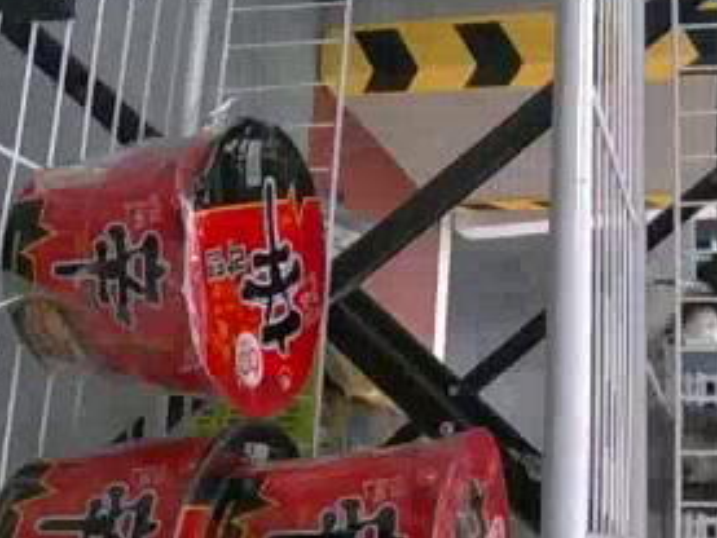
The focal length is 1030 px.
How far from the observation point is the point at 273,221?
50.5 centimetres

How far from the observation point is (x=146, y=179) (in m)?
0.466

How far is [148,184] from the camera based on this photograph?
0.463 meters

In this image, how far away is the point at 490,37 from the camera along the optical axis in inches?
68.76

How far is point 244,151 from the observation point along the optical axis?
0.486 meters

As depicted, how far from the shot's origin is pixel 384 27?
1814 millimetres
